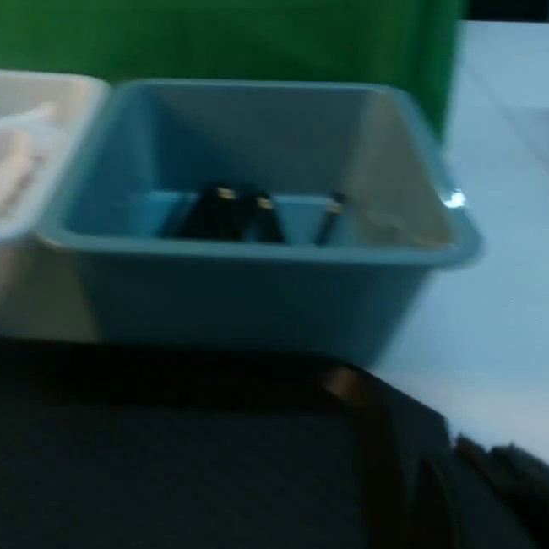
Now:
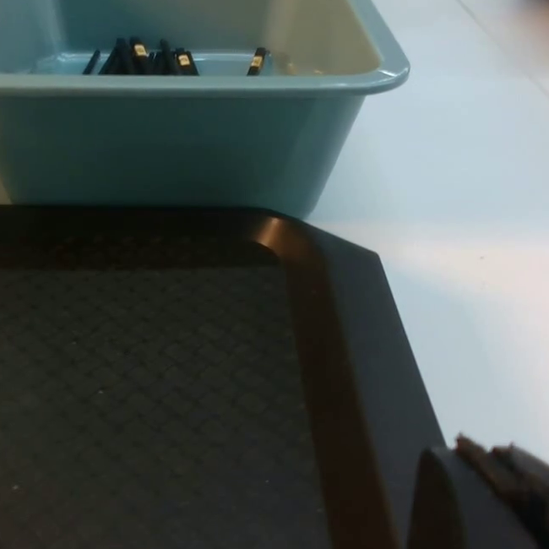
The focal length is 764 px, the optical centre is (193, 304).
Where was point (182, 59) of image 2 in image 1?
[264, 203]
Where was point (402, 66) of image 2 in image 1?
[473, 241]
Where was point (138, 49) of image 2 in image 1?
[225, 192]
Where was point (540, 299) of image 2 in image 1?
out of view
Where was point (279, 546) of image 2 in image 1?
out of view
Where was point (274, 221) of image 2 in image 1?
[344, 372]
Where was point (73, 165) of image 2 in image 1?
[157, 312]
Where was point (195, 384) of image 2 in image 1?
[260, 536]
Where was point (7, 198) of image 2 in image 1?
[96, 337]
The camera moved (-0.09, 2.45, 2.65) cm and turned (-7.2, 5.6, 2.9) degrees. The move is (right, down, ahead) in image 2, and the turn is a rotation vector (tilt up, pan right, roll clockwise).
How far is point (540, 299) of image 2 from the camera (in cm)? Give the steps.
Same point in image 1: out of view, so can't triangulate
Depth ≈ 38.1 cm
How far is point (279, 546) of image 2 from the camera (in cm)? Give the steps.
Same point in image 1: out of view, so can't triangulate
Depth ≈ 26.8 cm
